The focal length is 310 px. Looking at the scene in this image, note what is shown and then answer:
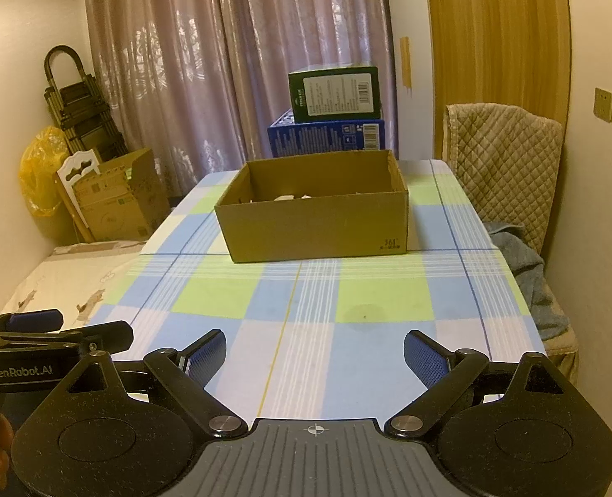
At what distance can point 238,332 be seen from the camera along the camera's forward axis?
45.5 cm

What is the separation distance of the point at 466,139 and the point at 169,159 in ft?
5.90

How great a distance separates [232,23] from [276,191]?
1.22 m

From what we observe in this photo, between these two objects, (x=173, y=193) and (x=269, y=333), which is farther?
(x=173, y=193)

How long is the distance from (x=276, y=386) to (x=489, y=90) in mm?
939

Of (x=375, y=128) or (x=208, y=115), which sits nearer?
(x=375, y=128)

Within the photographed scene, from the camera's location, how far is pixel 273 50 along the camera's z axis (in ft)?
4.70

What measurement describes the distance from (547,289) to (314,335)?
79.7 centimetres

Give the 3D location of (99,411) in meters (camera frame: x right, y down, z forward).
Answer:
(-0.047, 0.036, 0.051)

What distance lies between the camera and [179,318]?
0.50 metres

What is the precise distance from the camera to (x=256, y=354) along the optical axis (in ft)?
1.37

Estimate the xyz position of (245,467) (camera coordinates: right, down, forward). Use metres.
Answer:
(-0.011, 0.038, 0.043)

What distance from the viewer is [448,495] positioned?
0.03m

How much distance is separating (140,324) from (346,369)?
36.9cm

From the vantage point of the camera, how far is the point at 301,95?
652 millimetres

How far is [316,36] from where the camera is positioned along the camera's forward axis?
1355 millimetres

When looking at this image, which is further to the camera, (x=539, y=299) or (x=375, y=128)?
(x=539, y=299)

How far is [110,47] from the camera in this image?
1415 millimetres

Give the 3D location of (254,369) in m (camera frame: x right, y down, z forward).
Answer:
(-0.071, 0.164, 0.398)

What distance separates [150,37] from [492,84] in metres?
1.81

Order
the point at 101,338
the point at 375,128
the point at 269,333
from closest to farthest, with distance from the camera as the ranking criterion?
the point at 101,338, the point at 269,333, the point at 375,128

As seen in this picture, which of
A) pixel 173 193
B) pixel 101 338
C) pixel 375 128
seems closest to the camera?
pixel 101 338

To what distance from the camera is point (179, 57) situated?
146.4cm
